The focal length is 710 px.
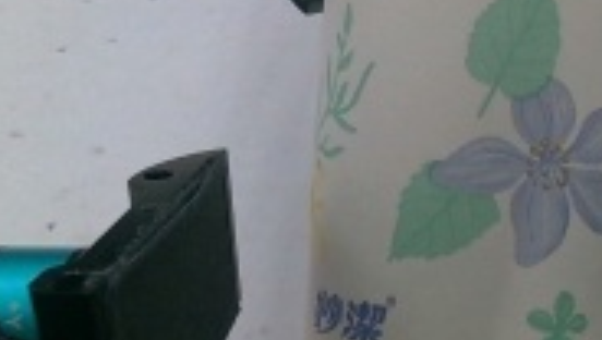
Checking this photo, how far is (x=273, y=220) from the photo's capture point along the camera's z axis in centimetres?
24.4

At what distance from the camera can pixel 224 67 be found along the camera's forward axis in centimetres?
28.7

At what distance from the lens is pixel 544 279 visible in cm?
9.9

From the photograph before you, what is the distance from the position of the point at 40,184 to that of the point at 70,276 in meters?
0.201

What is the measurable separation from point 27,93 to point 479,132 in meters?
0.231

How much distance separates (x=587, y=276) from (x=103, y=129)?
212 mm

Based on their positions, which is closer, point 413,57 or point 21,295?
point 21,295

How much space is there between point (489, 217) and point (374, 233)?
0.058 feet

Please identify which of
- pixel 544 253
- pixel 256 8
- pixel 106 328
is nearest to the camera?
pixel 106 328

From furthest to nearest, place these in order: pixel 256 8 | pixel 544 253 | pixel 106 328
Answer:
1. pixel 256 8
2. pixel 544 253
3. pixel 106 328

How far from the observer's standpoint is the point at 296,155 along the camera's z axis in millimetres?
259

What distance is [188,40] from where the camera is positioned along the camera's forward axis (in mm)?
297

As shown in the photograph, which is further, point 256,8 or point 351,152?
point 256,8

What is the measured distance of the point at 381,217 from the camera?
4.17 inches

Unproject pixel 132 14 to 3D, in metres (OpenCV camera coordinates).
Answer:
(-0.067, -0.064, 0.310)

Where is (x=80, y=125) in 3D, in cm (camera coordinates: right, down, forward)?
(-7.9, -1.6, 27.9)

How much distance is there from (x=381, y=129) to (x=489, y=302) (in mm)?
30

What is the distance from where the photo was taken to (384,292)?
10.5 cm

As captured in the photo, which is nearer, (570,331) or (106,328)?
(106,328)

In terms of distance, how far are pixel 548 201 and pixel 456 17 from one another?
3.2 centimetres

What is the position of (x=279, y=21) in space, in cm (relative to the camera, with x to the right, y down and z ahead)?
(-0.7, -6.1, 29.8)

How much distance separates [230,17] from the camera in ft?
0.991

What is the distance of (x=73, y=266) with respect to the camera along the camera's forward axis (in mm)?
77
